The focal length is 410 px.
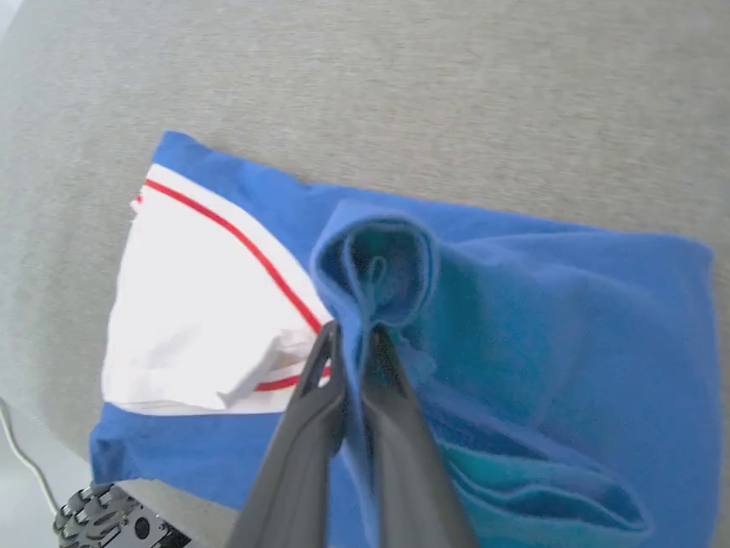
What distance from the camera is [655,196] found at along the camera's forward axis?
175 mm

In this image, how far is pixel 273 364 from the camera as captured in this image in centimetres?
18.4

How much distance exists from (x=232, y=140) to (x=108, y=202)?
0.11 meters

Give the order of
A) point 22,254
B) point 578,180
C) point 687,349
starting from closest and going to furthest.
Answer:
1. point 687,349
2. point 578,180
3. point 22,254

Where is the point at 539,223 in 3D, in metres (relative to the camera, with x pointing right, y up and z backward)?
(0.075, 0.022, -0.180)

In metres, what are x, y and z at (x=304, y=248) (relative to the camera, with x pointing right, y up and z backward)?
(-0.029, 0.012, -0.196)

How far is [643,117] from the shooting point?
0.605 ft

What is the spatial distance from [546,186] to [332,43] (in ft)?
0.52

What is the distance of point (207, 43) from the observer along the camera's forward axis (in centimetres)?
29.3

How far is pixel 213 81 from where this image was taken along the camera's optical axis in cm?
27.7

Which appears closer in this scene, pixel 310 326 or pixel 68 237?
pixel 310 326

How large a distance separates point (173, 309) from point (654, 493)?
0.22 m

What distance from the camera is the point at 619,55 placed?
0.20m

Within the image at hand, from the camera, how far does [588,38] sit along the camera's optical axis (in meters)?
0.20

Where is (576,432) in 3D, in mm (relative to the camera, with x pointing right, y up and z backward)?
(76, -57, -149)

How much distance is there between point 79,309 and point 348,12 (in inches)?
10.61

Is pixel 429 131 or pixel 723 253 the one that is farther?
pixel 429 131

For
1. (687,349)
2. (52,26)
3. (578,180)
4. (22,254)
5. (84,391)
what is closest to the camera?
(687,349)

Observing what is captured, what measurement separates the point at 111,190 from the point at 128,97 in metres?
0.08

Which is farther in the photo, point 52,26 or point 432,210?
point 52,26

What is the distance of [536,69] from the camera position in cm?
20.6

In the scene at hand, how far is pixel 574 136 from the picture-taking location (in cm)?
19.1

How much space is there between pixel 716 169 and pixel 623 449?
4.77 inches
